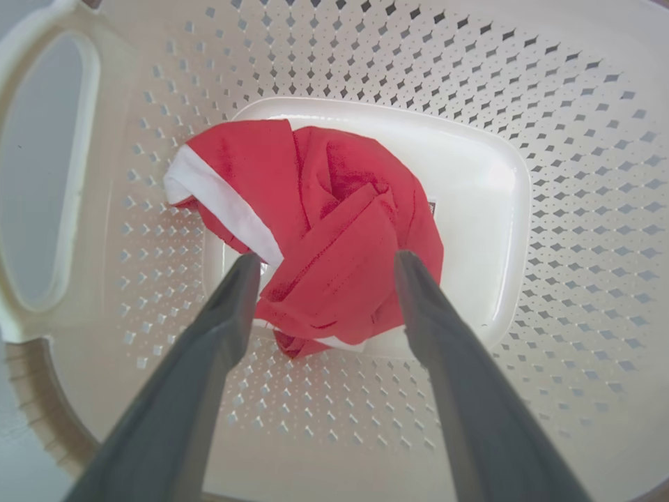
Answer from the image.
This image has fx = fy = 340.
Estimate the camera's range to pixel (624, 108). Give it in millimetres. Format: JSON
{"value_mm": 194}
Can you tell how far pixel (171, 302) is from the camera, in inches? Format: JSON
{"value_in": 7.8}
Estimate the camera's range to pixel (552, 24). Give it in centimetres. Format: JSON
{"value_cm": 16.6}
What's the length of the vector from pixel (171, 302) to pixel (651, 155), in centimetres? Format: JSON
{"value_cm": 29.6}
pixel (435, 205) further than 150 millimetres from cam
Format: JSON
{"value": true}
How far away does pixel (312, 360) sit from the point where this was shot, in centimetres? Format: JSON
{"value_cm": 24.6}
